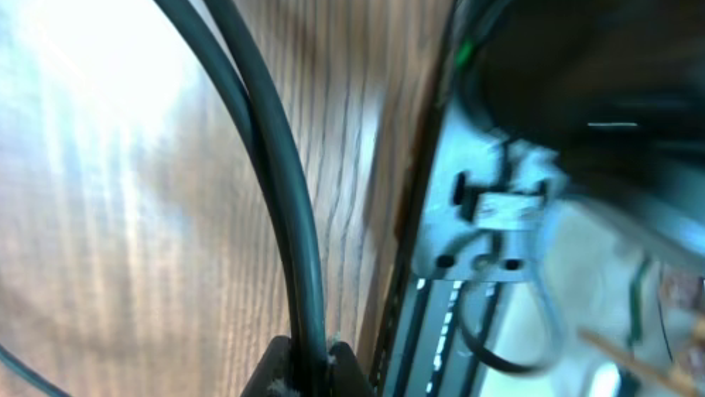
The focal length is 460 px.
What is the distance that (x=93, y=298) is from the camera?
8.32 inches

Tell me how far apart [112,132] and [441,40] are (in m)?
0.15

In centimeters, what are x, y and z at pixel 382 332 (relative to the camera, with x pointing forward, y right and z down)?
(25.7, 1.6, 7.5)

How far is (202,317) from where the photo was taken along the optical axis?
9.03 inches

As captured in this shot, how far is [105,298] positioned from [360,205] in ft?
0.44

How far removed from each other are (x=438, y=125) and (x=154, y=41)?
125 millimetres

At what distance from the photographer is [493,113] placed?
0.18 metres

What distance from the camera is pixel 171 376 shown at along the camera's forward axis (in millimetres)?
235

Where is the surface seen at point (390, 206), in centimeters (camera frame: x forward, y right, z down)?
(23.8, 1.9, 0.4)

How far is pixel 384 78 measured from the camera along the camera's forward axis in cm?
21.5

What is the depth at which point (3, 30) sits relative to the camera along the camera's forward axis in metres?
0.17

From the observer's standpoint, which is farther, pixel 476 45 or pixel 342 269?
pixel 342 269

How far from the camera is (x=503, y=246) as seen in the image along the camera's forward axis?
225 mm

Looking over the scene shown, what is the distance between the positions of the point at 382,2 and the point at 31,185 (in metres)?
0.17

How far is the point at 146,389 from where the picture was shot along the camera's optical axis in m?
0.23

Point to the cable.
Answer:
[280,171]

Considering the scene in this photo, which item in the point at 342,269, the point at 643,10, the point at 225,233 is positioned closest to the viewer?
the point at 643,10

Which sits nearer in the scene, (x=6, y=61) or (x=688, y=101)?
(x=688, y=101)
